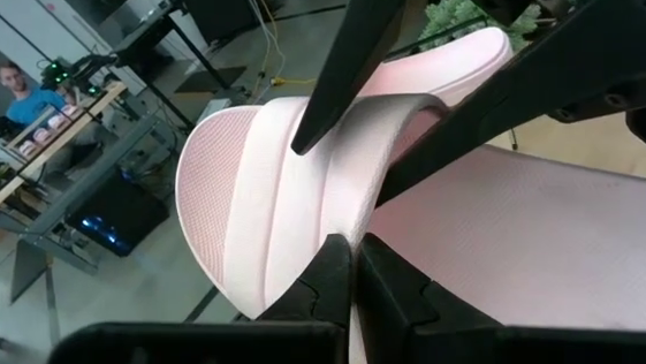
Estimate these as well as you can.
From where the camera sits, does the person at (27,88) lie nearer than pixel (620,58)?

No

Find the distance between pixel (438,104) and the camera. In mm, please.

124 mm

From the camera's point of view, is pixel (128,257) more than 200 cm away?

Yes

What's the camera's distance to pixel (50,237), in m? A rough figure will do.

2.53 m

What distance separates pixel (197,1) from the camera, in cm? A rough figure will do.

382 cm

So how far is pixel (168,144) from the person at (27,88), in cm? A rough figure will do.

107 cm

